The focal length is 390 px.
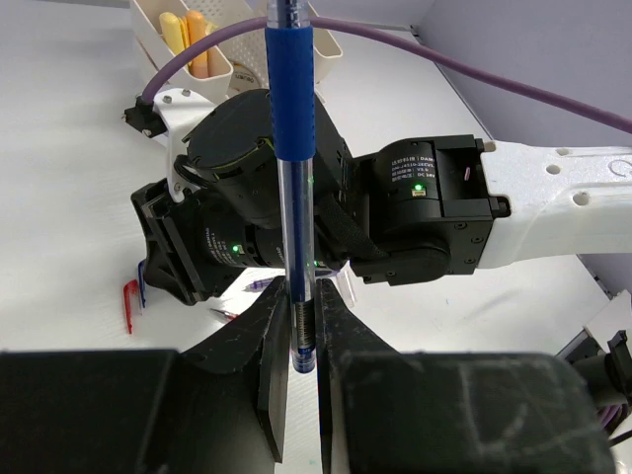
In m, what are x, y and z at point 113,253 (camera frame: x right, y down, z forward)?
(-0.197, 0.010, 0.368)

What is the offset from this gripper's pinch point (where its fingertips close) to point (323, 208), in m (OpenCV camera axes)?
(0.008, -0.033, 0.050)

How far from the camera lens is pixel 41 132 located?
0.397 metres

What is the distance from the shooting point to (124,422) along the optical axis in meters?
0.034

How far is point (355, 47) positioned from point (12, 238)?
2.122 feet

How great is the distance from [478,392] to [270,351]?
0.064 metres

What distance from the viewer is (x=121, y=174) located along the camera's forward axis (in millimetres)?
412

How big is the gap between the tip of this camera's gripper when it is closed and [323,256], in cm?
7.8

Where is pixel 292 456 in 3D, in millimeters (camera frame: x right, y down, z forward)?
(-24, 196, 351)

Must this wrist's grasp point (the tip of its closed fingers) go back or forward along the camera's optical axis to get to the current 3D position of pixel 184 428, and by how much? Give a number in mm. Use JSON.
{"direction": "back", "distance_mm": 103}

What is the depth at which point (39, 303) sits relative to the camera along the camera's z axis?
12.72 inches

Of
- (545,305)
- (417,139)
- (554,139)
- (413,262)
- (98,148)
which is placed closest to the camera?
(413,262)

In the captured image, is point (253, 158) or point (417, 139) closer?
point (253, 158)

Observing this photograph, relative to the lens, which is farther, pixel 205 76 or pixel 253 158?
pixel 205 76

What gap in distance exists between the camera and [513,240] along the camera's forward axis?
210 millimetres

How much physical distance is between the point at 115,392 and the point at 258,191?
166 millimetres

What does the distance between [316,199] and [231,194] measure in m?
0.043

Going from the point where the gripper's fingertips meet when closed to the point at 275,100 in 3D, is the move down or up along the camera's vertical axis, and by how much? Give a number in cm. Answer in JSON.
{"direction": "up", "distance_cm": 4.8}

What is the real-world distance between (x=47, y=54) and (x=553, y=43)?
2.698 feet

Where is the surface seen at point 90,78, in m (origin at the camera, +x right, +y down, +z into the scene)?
(-0.272, -0.195, 0.455)

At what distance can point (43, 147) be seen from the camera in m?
0.390

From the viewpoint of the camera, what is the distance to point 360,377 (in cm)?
3.3

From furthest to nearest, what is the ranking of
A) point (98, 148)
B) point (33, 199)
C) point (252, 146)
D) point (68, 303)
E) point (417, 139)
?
point (98, 148), point (33, 199), point (68, 303), point (417, 139), point (252, 146)

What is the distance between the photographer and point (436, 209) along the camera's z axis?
20.2cm

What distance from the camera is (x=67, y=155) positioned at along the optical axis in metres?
0.397

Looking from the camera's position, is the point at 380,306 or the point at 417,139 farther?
the point at 380,306

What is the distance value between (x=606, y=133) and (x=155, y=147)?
29.70 inches
